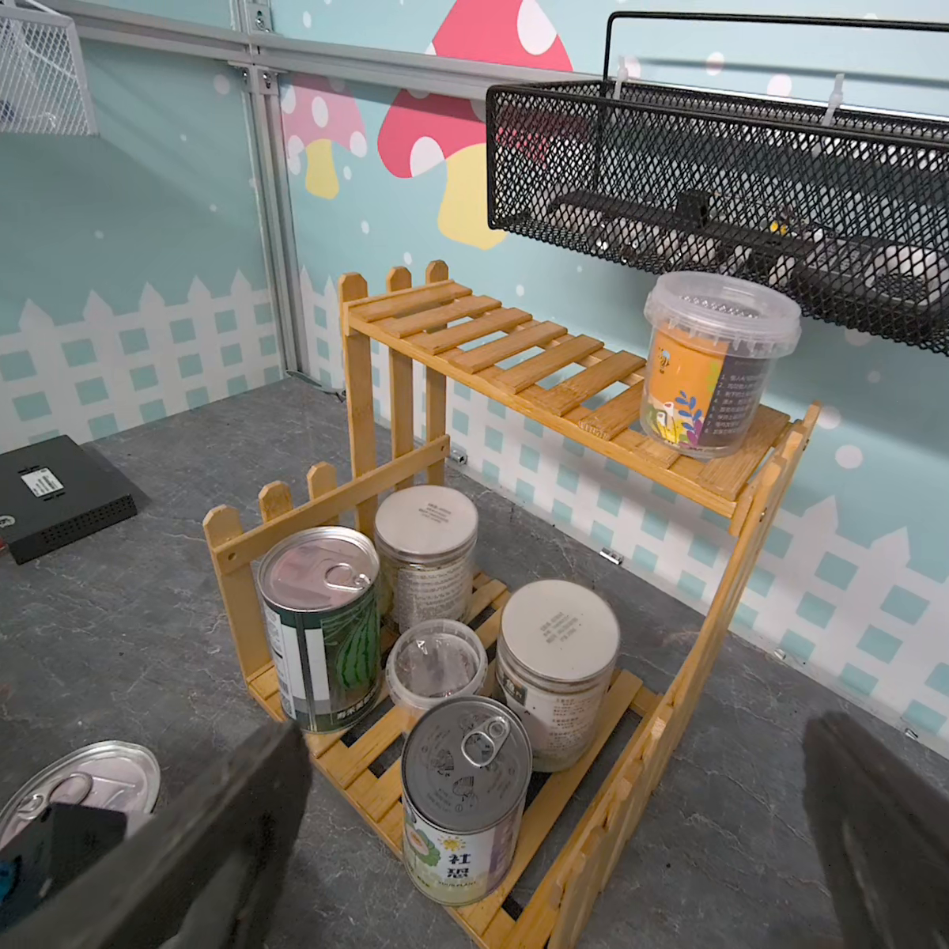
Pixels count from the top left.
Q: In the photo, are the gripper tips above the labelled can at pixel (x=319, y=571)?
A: No.
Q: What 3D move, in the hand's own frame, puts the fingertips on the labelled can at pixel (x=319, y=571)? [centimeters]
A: Move the gripper 16 cm left, 13 cm down and 22 cm forward.
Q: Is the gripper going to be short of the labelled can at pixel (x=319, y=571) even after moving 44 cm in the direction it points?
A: no
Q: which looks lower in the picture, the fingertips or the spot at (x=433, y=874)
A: In the picture, the spot at (x=433, y=874) appears lower than the fingertips.
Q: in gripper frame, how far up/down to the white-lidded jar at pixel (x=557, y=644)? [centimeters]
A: The gripper should go 18 cm down.
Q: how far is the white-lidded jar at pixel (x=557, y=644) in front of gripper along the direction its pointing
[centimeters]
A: The white-lidded jar at pixel (x=557, y=644): 21 cm.
